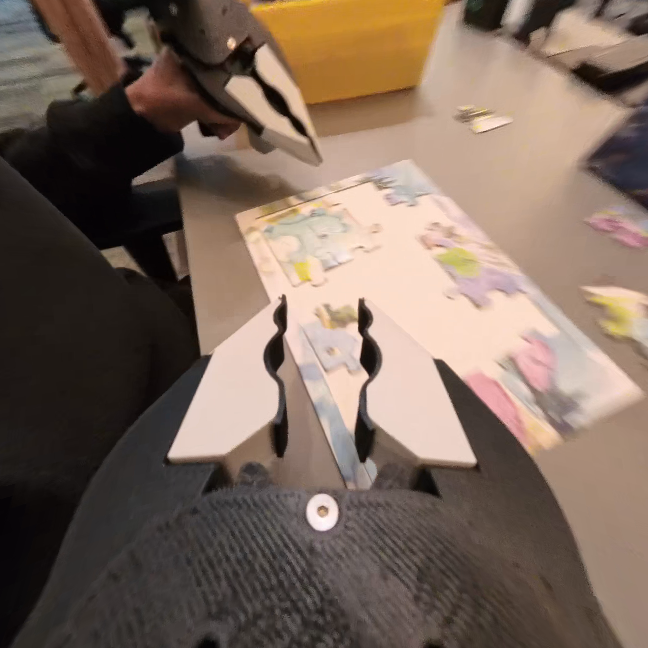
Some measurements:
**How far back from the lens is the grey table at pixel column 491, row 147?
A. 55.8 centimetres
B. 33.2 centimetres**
B.

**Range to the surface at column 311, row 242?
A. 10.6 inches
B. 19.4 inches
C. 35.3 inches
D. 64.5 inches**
A.

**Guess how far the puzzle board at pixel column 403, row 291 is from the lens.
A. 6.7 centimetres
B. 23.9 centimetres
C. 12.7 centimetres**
B.

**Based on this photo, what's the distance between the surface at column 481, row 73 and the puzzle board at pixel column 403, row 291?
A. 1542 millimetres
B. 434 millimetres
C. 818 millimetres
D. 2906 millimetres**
B.

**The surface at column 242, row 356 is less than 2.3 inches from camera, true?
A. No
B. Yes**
A.

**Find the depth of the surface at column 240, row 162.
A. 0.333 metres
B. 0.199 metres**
A.

